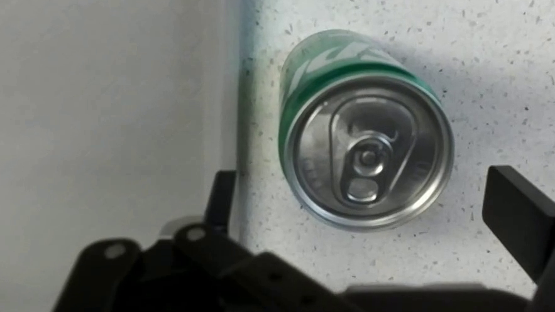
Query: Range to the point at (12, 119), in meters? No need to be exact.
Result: 0.25 meters.
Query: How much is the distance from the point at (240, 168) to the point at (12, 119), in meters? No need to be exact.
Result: 0.13 meters.
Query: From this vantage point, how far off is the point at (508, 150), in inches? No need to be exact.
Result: 10 inches.
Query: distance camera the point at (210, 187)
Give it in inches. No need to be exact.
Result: 10 inches.
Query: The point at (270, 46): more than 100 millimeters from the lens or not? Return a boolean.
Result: True
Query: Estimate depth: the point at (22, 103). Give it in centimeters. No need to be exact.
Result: 25 centimeters.
